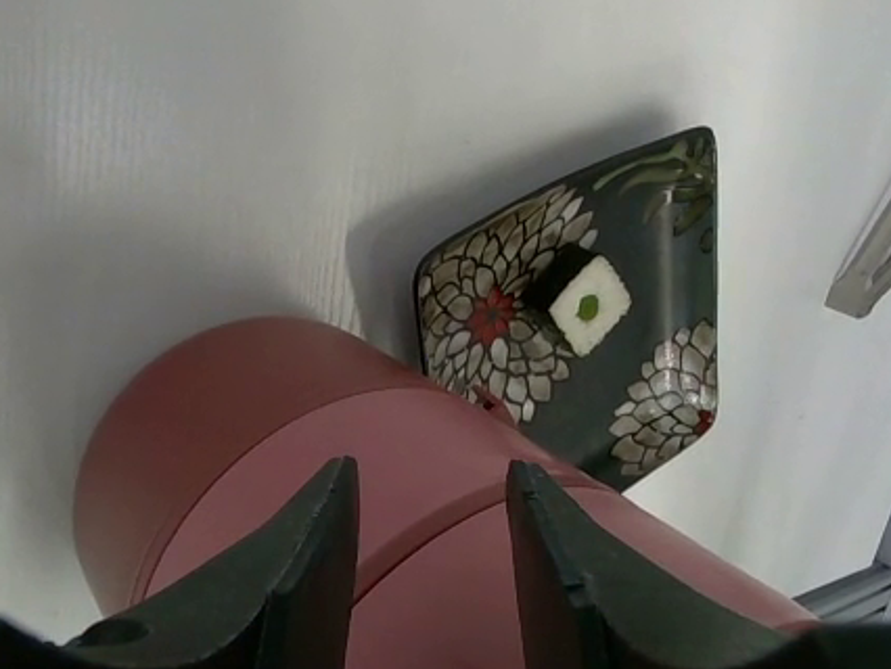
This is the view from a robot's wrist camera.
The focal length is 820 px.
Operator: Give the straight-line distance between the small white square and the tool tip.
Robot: 25.6 centimeters
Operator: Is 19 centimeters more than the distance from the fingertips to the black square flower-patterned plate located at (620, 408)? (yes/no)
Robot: no
